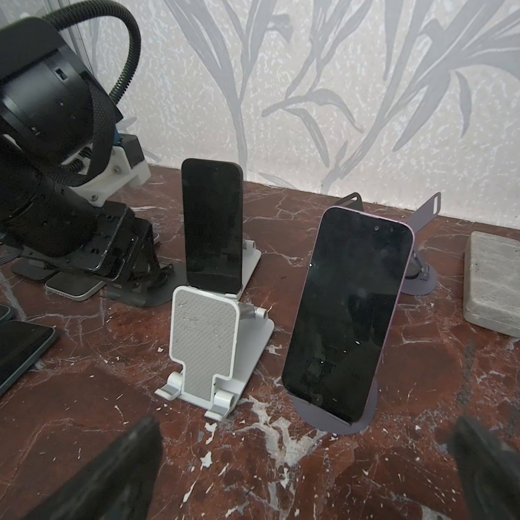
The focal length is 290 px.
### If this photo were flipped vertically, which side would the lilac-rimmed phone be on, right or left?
Right

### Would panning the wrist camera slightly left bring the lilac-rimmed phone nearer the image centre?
No

